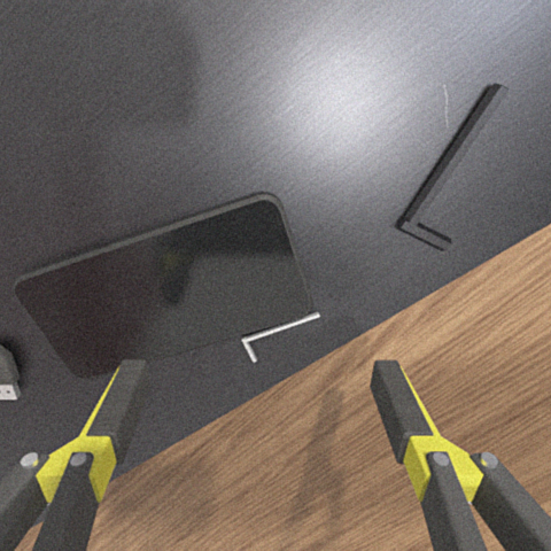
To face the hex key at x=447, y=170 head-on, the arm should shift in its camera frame up.
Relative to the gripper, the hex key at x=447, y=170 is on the right.
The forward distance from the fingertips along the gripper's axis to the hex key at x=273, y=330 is 4 cm.
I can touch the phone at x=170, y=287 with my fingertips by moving 4 cm to the left, 2 cm up and 4 cm forward.
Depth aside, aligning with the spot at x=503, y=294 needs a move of 13 cm to the right and 1 cm up.
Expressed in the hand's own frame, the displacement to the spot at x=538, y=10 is 11 cm to the right, 14 cm up and 5 cm forward.
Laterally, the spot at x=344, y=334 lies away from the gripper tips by 5 cm to the right.
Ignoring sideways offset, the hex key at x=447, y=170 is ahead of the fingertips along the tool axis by 4 cm.
